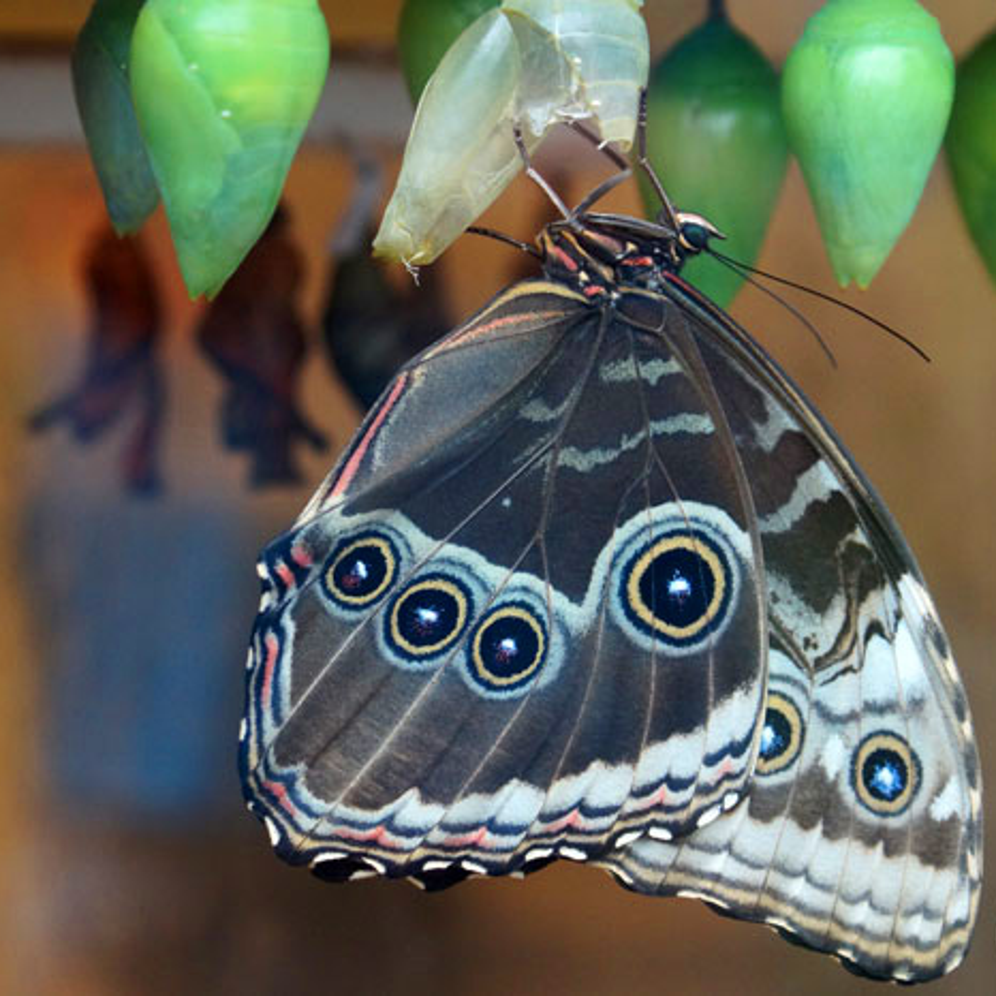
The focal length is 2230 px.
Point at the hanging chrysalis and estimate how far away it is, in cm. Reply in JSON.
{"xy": [118, 362], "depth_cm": 34.5}
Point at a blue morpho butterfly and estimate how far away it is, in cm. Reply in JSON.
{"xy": [618, 629], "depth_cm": 22.6}
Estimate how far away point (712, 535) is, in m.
0.226
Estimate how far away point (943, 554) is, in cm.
40.2
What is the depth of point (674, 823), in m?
0.229
